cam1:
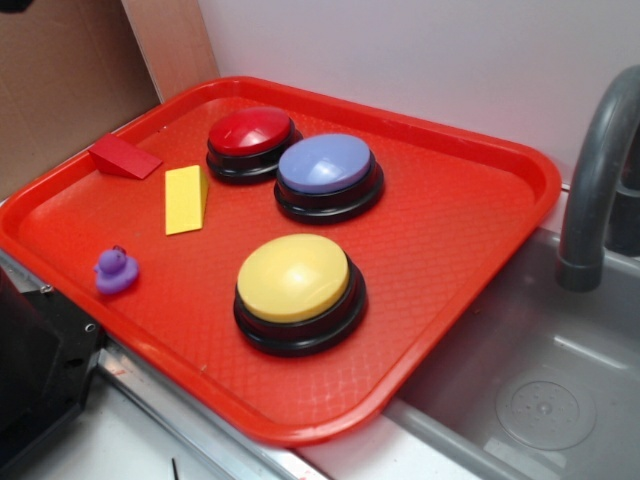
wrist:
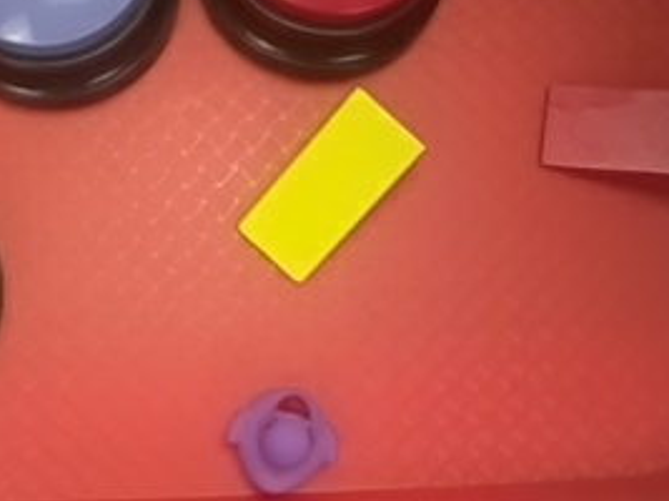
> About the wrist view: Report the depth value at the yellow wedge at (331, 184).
11.3 inches
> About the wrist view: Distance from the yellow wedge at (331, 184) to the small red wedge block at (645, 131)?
4.4 inches
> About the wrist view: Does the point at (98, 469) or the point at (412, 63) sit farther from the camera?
the point at (412, 63)
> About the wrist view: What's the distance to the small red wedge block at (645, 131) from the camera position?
12.2 inches
